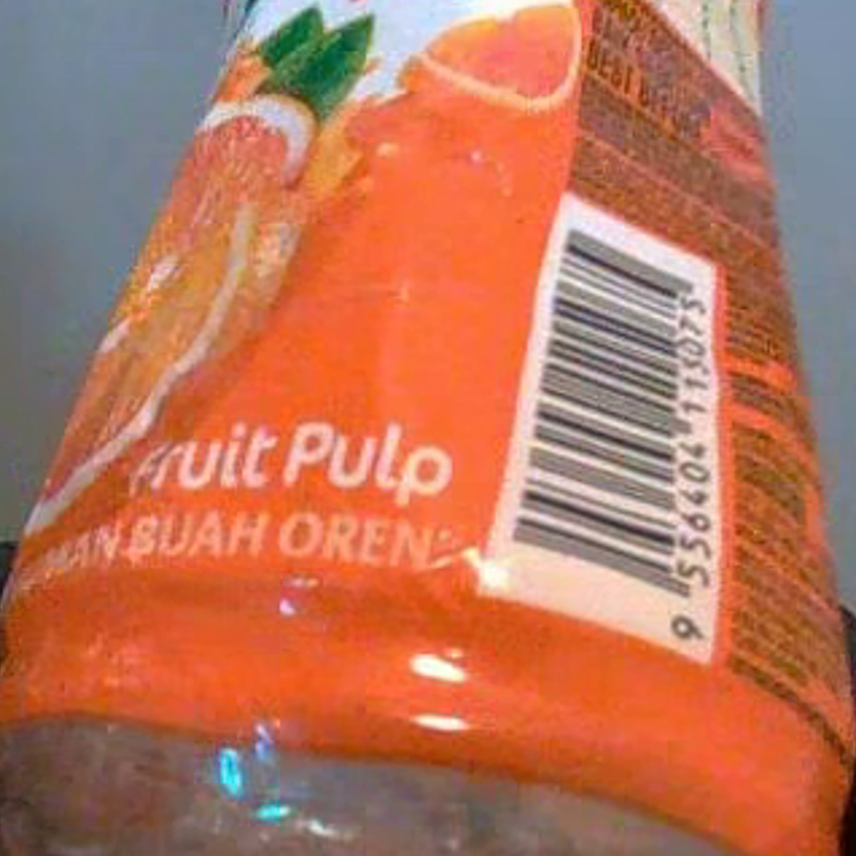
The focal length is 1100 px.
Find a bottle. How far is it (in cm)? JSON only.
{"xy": [421, 625], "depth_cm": 5.6}
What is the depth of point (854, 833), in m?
0.066
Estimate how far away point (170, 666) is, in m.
0.059
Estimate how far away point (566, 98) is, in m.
0.075
